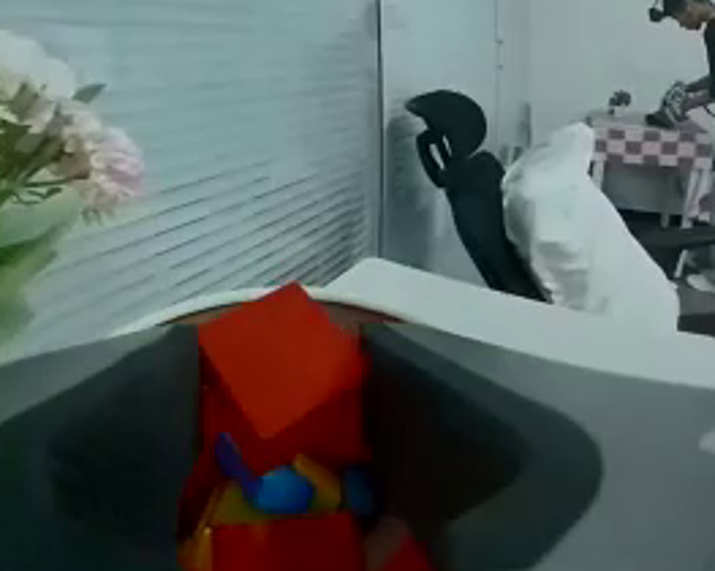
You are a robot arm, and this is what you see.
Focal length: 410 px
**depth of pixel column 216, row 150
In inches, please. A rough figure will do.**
Its depth is about 16 inches.

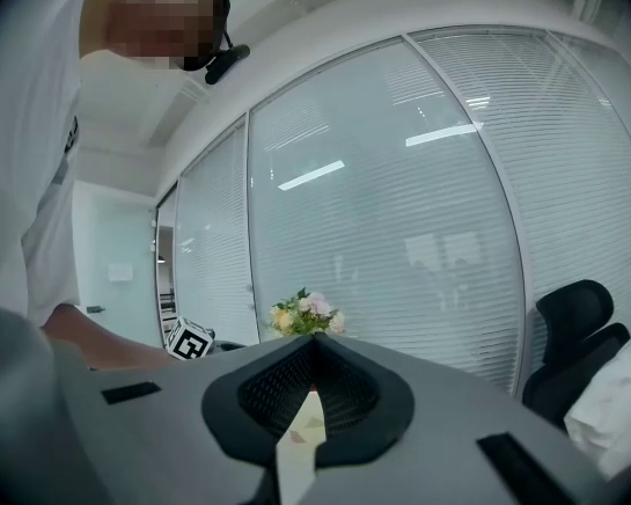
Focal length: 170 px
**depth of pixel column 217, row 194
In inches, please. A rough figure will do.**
Its depth is about 42 inches.

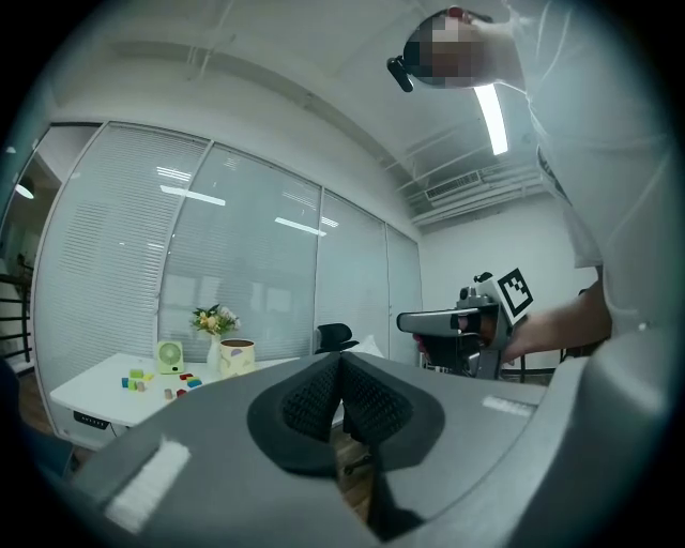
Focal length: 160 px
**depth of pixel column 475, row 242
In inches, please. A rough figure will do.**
Its depth is about 88 inches.

